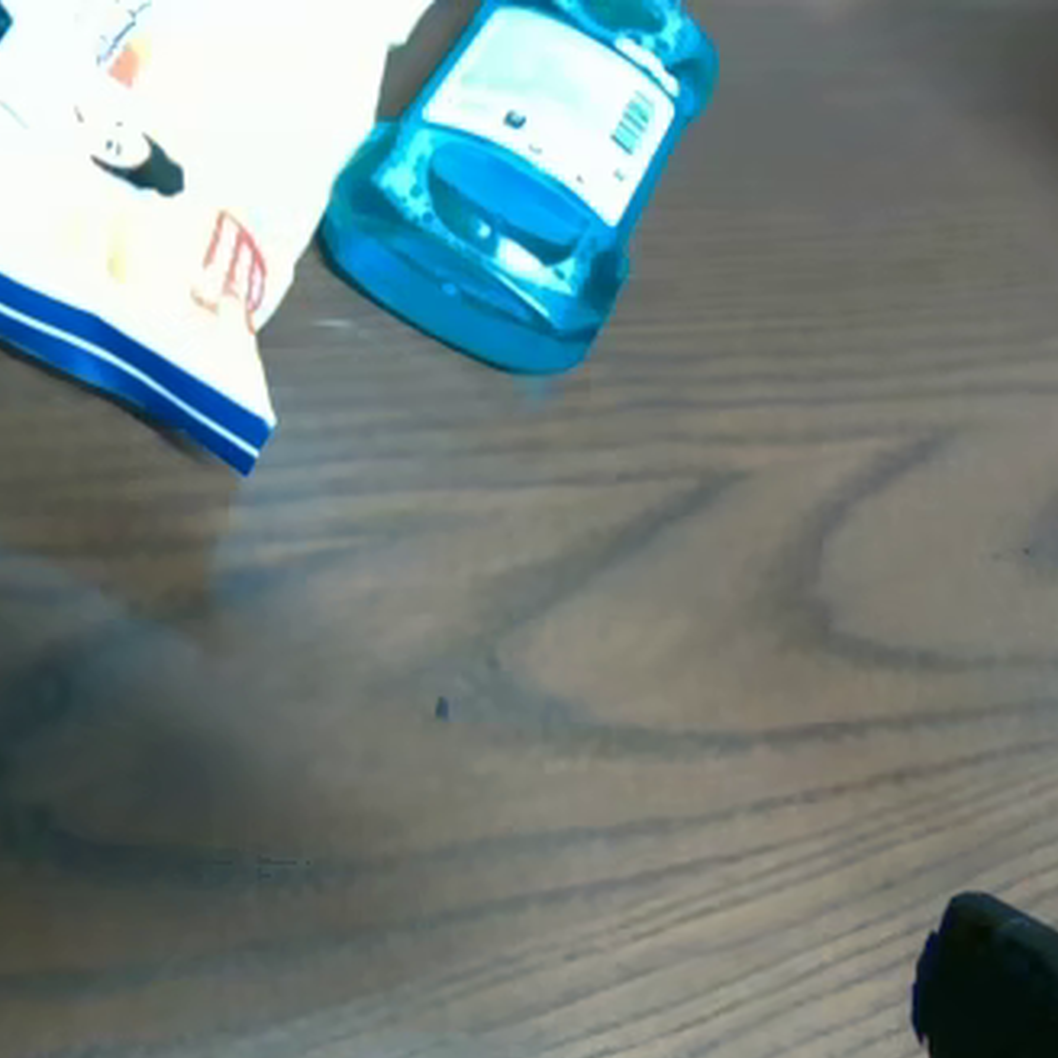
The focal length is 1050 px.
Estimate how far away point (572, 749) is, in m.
0.244
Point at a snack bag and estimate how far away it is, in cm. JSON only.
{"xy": [75, 156], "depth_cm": 20.4}
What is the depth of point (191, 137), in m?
0.227
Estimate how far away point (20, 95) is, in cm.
20.3
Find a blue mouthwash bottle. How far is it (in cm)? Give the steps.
Pixel: (491, 191)
Edges: (415, 105), (640, 208)
Size in pixels = sqrt((640 - 415)^2 + (208 - 105)^2) = 247 px
Actual size ≈ 6.4 cm
Depth = focal length * actual size / size in pixels = 1050 * 6.4 / 247 = 27.2 cm
